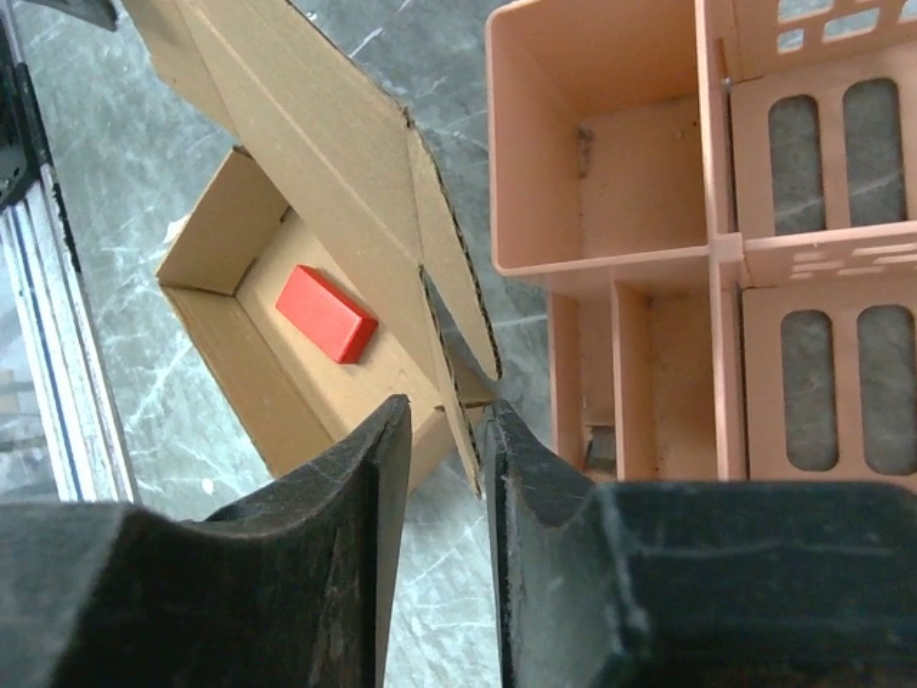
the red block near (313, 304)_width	0.031 m.
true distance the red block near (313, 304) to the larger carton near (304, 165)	0.123 m.
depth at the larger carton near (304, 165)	0.191 m.
